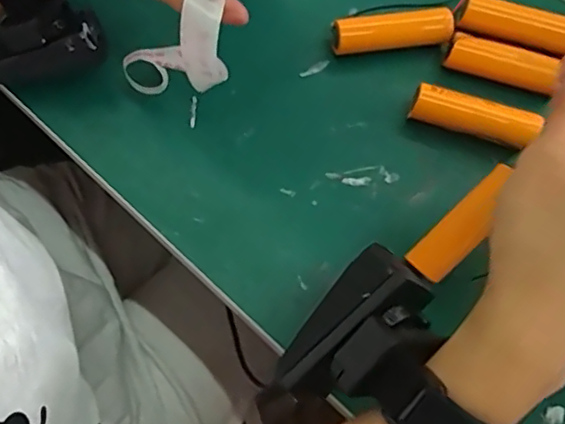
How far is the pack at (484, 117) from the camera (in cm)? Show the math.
Opposite edges: (413, 99), (537, 134)
Real span ≈ 7.7 cm
Span in the image = √((537 − 413)² + (134 − 99)²) = 129 px
Focal length ≈ 570 px
Depth = focal length × real span / span in the image = 570 × 7.7 / 129 = 34.0 cm
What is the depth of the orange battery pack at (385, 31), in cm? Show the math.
Opposite edges: (332, 38), (454, 24)
Real span ≈ 7.8 cm
Span in the image = √((454 − 332)² + (38 − 24)²) = 123 px
Depth = focal length × real span / span in the image = 570 × 7.8 / 123 = 36.1 cm
